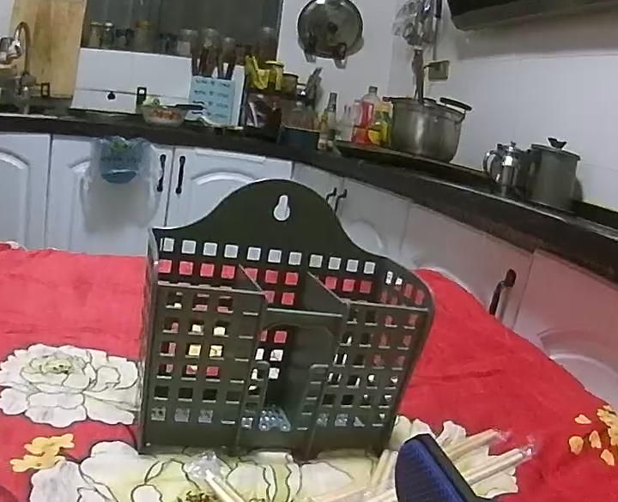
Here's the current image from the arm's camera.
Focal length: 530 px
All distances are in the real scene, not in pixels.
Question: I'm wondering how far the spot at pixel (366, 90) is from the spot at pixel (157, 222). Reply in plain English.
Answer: That's roughly 1.20 m.

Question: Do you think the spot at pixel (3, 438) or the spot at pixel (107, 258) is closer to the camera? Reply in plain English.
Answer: Closer: the spot at pixel (3, 438)

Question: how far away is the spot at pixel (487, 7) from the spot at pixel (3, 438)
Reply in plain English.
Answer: About 1.76 m.

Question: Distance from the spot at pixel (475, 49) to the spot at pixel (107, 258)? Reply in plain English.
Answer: roughly 1.62 m

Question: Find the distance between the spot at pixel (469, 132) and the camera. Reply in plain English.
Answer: I'd estimate 1.79 m.

